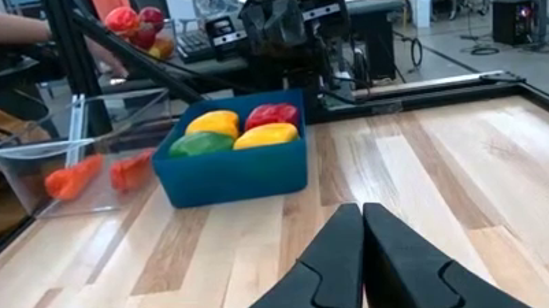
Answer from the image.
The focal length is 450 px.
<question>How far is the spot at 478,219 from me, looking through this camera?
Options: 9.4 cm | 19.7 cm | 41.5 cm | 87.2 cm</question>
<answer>41.5 cm</answer>
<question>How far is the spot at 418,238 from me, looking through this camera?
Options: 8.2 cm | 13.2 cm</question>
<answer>8.2 cm</answer>
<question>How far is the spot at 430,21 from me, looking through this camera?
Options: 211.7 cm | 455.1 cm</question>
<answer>455.1 cm</answer>
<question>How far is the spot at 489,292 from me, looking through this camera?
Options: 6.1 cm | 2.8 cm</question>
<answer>6.1 cm</answer>
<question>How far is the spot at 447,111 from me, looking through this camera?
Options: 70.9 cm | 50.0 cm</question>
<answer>70.9 cm</answer>
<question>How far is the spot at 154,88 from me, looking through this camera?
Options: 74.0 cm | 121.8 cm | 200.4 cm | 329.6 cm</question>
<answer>74.0 cm</answer>
